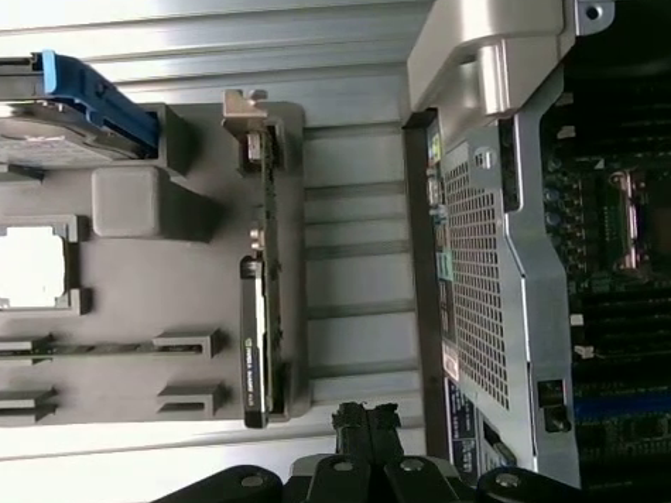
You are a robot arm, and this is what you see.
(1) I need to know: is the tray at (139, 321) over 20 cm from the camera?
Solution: yes
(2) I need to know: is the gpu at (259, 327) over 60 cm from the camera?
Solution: no
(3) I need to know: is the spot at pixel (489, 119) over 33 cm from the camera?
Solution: no
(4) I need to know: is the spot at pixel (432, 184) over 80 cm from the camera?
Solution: no
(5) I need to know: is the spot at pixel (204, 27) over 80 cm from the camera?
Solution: no
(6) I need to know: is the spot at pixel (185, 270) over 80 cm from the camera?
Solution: no
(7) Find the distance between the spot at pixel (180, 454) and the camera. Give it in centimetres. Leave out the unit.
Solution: 37.3
